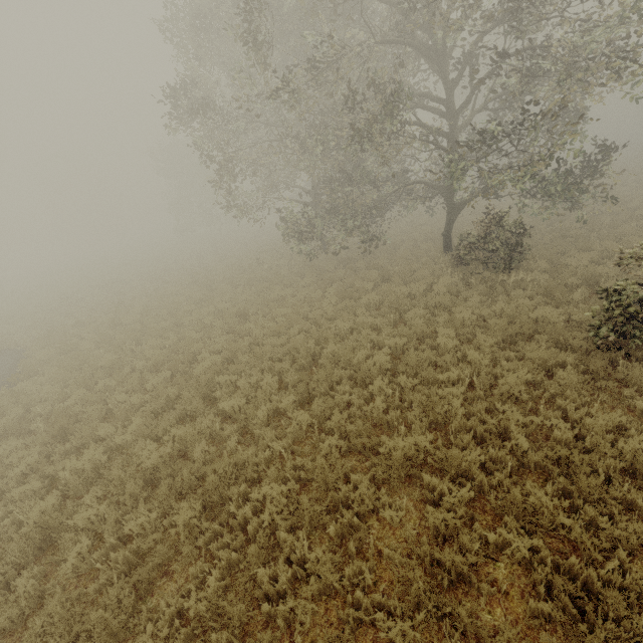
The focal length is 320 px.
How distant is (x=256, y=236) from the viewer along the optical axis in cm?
3422

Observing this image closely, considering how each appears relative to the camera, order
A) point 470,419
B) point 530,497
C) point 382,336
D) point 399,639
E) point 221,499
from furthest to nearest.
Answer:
point 382,336 → point 470,419 → point 221,499 → point 530,497 → point 399,639

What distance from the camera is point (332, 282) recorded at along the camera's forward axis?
15.8 metres

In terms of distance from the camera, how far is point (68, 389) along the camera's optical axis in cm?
1051

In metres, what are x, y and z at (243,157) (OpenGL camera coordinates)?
(-3.97, 8.38, -16.41)

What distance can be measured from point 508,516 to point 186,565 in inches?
192

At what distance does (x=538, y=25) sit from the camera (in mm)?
7906

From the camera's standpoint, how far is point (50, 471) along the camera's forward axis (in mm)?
6945

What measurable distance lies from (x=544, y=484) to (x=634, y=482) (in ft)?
3.60

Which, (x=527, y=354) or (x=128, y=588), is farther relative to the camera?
(x=527, y=354)

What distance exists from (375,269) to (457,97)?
3287 cm

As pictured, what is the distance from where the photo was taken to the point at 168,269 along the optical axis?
26891 mm

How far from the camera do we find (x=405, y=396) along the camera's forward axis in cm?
720

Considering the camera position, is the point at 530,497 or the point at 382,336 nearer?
the point at 530,497

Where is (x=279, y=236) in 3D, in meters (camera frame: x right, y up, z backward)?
(-3.95, 8.05, -30.47)

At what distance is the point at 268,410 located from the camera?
25.8 feet

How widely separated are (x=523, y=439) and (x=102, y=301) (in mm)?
24410

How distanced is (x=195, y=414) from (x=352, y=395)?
4031mm

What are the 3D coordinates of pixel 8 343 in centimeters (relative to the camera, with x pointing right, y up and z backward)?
(-1634, -113, -1678)

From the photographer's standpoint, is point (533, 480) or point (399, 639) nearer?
point (399, 639)

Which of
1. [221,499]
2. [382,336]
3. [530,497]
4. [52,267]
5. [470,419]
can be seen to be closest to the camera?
[530,497]

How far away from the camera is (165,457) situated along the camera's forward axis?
6668 millimetres
